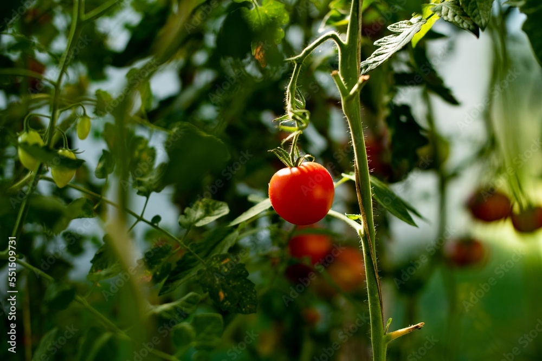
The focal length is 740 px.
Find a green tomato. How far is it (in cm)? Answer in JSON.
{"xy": [25, 155], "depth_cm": 70.3}
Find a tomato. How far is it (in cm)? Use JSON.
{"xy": [302, 193], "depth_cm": 67.4}
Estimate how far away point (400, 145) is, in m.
0.88
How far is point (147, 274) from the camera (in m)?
0.75
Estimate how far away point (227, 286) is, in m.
0.73
